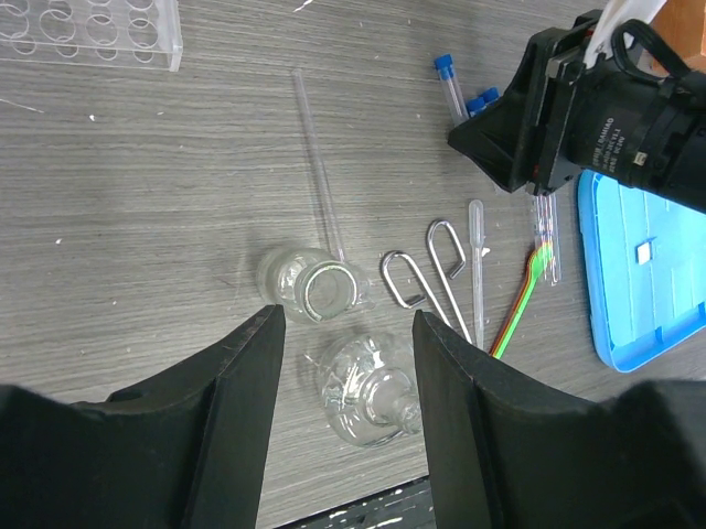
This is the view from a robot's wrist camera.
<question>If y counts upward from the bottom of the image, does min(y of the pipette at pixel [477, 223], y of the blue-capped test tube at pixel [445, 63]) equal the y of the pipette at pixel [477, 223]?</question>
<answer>Yes</answer>
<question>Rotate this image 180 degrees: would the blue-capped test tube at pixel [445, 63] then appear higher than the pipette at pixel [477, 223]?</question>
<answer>No</answer>
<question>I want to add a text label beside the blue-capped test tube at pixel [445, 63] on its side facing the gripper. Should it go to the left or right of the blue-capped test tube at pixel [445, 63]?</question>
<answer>Left</answer>
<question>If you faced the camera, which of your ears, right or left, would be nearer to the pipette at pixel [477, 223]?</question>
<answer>Left</answer>
